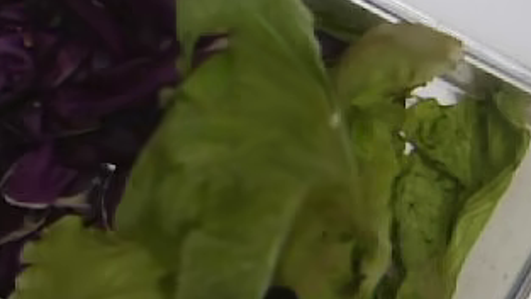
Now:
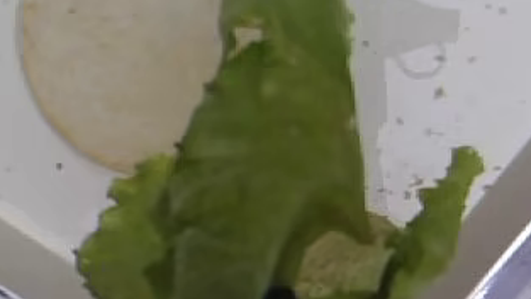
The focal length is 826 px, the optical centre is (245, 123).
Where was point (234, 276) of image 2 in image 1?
moved
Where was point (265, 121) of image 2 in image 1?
moved
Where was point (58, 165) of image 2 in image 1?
out of view
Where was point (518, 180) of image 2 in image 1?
out of view
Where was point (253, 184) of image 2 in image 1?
moved
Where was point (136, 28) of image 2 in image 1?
out of view
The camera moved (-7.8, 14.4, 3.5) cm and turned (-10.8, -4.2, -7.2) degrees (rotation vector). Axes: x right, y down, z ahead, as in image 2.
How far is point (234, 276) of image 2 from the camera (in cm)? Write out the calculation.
Same point in image 1: it moved, so can't triangulate
Depth ≈ 10.8 cm
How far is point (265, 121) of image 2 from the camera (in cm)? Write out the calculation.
Same point in image 1: it moved, so can't triangulate
Depth ≈ 12.0 cm
